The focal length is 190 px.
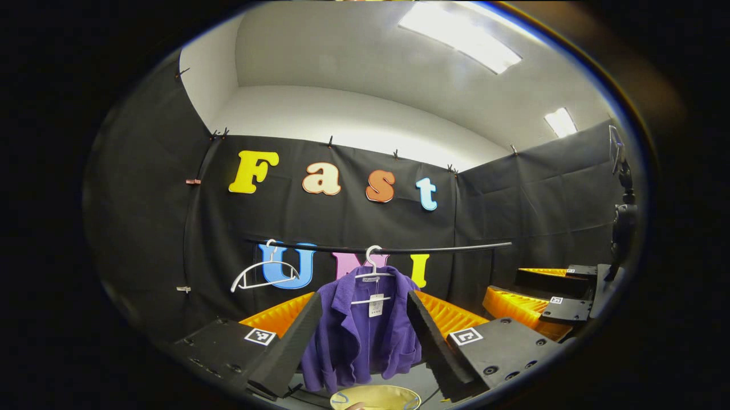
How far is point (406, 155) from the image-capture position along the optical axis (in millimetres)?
1395

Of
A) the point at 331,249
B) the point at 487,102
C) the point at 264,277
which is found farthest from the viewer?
the point at 487,102

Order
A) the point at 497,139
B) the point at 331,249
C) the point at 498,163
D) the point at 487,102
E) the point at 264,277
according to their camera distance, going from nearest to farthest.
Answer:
the point at 331,249 < the point at 264,277 < the point at 498,163 < the point at 487,102 < the point at 497,139

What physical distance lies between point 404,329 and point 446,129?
243.4cm

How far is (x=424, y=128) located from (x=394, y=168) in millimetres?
1121

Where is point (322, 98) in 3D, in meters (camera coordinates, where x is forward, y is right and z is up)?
(1.723, -0.490, 1.453)

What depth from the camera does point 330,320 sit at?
39.8 centimetres

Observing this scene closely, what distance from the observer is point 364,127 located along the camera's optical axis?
1.723 metres

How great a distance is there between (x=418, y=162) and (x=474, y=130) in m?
1.682

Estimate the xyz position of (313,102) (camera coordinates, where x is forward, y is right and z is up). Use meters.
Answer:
(1.670, -0.570, 1.362)

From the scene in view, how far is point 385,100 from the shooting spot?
1975 millimetres

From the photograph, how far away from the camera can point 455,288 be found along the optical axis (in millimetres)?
1090

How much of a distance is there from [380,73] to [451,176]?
159.9cm

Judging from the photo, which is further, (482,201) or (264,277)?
(482,201)

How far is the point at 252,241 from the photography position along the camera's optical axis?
0.623m

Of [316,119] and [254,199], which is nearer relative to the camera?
[254,199]

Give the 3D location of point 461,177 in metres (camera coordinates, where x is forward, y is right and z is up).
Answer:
(1.363, 0.818, 0.299)

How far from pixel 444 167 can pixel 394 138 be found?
24.90 inches

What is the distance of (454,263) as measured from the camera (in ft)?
3.864

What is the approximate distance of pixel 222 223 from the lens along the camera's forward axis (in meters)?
0.826

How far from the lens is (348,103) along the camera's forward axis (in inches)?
70.76

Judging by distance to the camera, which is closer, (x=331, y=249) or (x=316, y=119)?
(x=331, y=249)

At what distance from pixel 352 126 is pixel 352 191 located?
1004 millimetres
